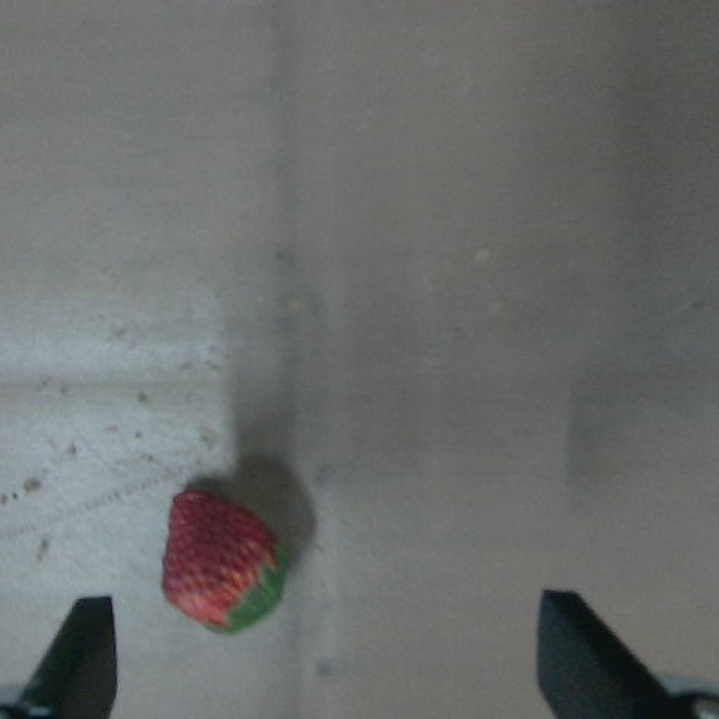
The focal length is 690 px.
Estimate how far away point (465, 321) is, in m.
0.183
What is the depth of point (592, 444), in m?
0.185
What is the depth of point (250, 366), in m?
0.187
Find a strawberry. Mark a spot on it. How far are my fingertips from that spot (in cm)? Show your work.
Where the fingertips would meet: at (324, 615), depth ≈ 16.0 cm
Strawberry: at (223, 562), depth ≈ 17.3 cm
Ahead = object depth - fingertip depth = 17.3 - 16.0 = 1.3 cm
Right of the fingertips ≈ -2.4 cm
Down from the fingertips ≈ -0.8 cm
Straight-line distance = sqrt(ahead^2 + right^2 + down^2) = sqrt(1.3^2 + (-2.4)^2 + (-0.8)^2) = 2.8 cm
